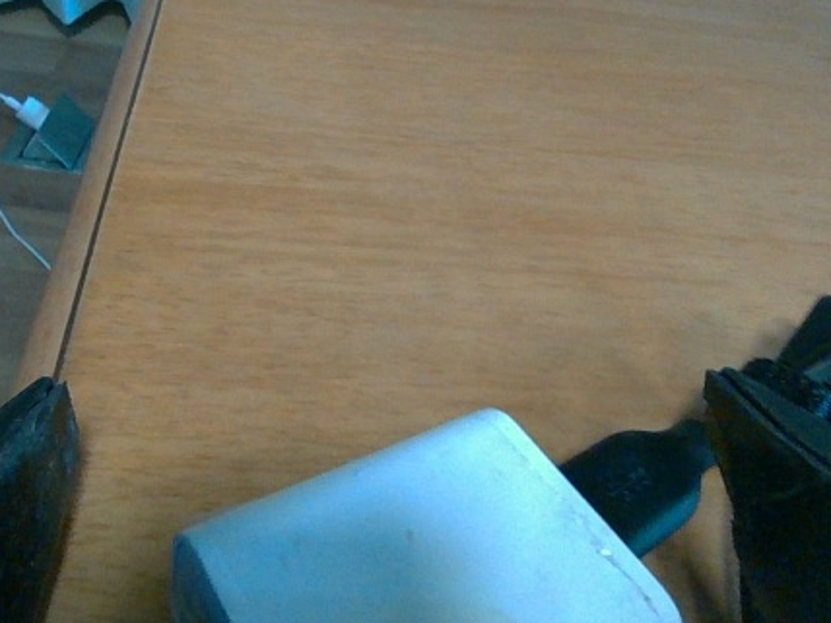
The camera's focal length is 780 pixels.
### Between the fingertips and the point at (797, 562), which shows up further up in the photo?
the fingertips

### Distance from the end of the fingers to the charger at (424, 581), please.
2.4 cm

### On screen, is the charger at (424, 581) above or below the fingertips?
below

